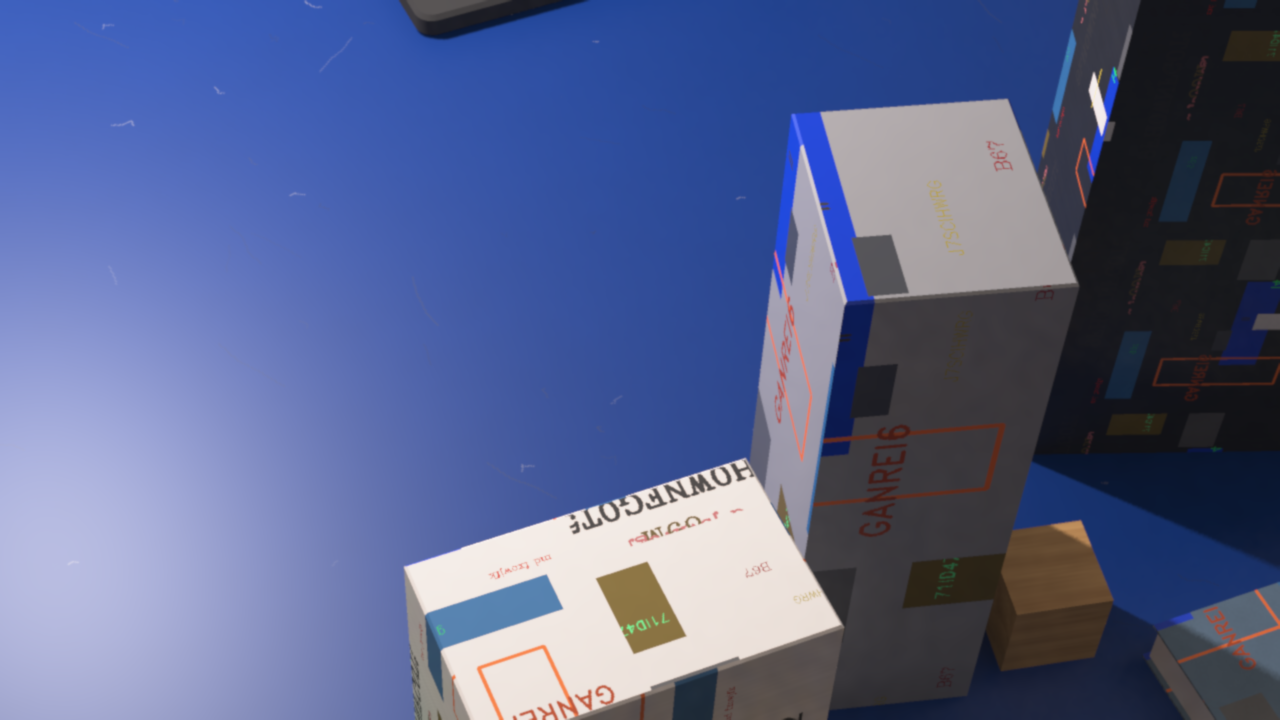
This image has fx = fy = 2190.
Q1. From the camera, how far is the box at <908, 377>?
A1. 63.1 centimetres

Q2. Give me the range from the camera to the surface at <879, 608>.
A2. 72.0 centimetres

Q3. Distance of the block at <1048, 598> from the lens?
A3. 75.6 centimetres

Q4. If you measured straight from the box at <908, 377> to the block at <1048, 598> with a ruler, what would you get?
A4. 16.0 centimetres

Q5. Measure the straight-line distance from the surface at <879, 608> to the surface at <1117, 711>.
A5. 10.9 centimetres

Q6. Please determine how far apart the surface at <715, 649> and the surface at <823, 521> are.
A6. 10.3 centimetres

Q7. Given the surface at <715, 649> and the surface at <14, 434>, return the one farther from the camera.
A7. the surface at <14, 434>

